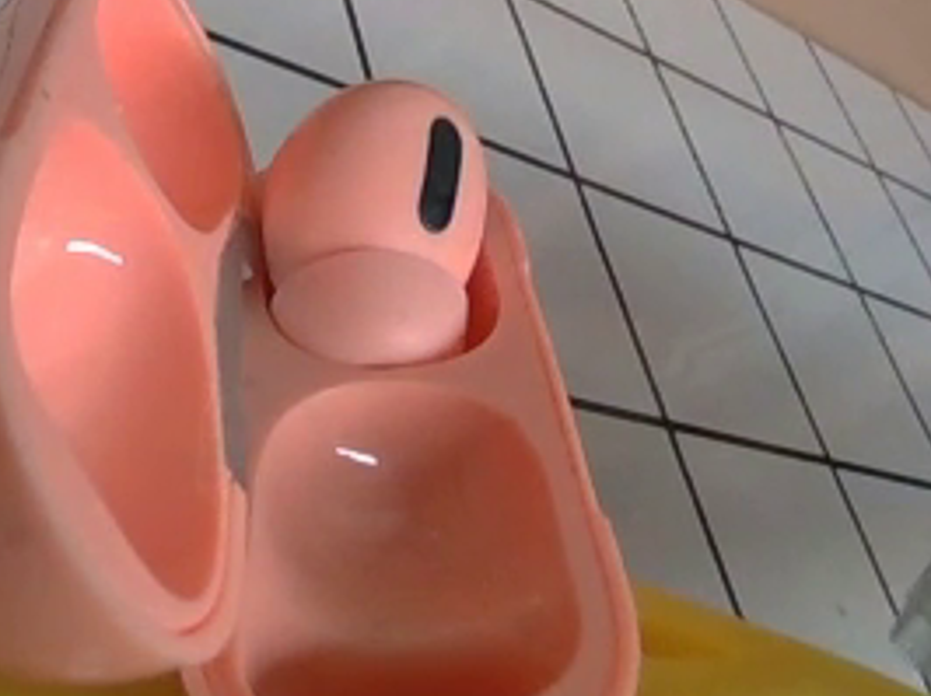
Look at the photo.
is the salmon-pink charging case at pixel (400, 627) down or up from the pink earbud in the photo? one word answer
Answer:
down
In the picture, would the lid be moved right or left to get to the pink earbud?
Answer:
right
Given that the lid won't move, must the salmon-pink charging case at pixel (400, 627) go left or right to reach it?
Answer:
left
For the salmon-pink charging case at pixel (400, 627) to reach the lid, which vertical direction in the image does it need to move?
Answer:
up
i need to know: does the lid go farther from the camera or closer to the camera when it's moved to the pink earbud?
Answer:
farther
